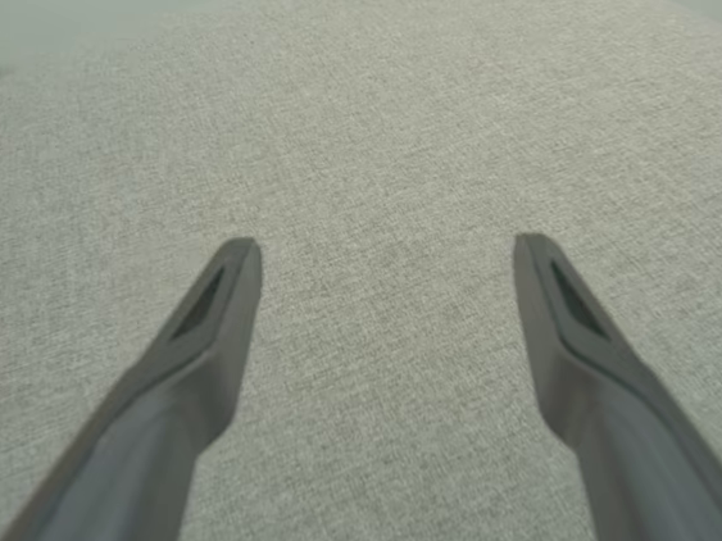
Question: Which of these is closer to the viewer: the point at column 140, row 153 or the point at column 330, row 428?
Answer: point at column 330, row 428

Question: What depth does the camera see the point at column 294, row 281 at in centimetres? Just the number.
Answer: 22.5

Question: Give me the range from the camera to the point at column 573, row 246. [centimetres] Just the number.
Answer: 22.7

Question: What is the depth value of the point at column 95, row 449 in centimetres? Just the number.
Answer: 7.0

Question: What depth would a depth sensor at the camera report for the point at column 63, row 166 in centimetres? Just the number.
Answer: 28.3

